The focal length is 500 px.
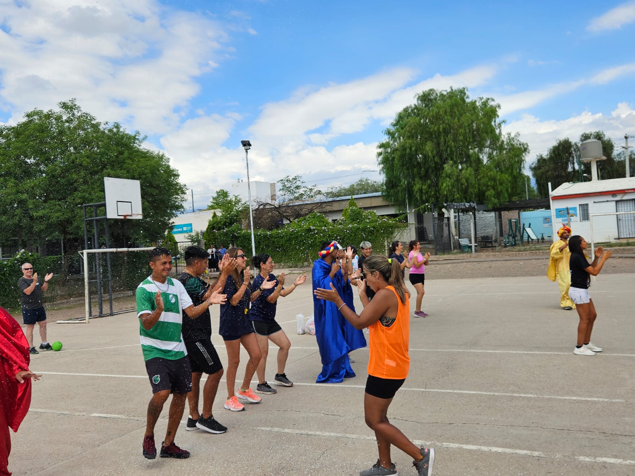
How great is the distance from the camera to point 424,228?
41250 mm

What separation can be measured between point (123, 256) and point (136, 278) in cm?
114

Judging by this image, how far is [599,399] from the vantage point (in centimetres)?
537

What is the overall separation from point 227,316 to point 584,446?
3611 mm

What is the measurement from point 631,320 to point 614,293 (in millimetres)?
4013

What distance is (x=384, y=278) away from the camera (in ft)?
12.9

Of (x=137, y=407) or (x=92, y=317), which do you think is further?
(x=92, y=317)

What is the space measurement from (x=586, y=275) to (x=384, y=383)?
4969 millimetres

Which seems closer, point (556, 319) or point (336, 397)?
point (336, 397)

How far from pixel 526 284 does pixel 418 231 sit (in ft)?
76.1

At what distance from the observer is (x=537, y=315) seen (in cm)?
1066

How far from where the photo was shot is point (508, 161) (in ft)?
113

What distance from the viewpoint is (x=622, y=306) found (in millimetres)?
11117

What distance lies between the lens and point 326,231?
103 ft

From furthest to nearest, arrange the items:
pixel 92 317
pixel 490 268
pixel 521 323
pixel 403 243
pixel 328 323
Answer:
1. pixel 403 243
2. pixel 490 268
3. pixel 92 317
4. pixel 521 323
5. pixel 328 323

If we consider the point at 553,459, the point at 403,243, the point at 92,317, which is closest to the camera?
the point at 553,459

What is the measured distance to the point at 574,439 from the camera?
436cm

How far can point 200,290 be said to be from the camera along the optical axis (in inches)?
200

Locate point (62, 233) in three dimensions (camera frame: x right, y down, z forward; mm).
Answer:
(-12200, -218, 24141)

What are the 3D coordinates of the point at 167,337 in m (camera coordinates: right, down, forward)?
(-1.31, 0.87, 4.40)

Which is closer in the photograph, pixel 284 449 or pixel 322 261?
pixel 284 449

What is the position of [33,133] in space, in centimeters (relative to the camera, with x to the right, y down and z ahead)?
(-1361, -502, 2414)

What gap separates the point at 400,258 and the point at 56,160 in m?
20.1
